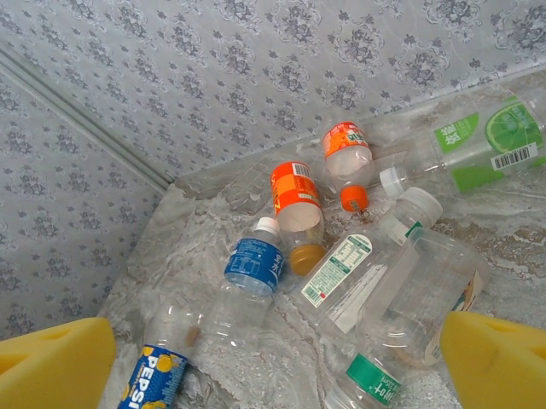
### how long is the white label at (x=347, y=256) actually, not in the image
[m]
It's 0.078 metres long.

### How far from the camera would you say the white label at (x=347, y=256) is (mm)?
I'd estimate 302 millimetres.

